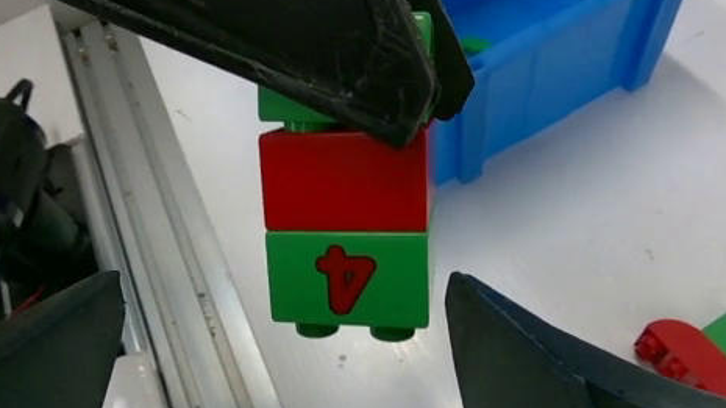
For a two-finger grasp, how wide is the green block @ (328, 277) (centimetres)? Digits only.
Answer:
1.9
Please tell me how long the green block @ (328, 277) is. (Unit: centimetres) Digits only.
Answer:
3.2
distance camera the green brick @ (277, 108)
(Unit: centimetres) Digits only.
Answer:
11.7
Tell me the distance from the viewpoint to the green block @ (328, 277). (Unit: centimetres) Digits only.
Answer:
12.3
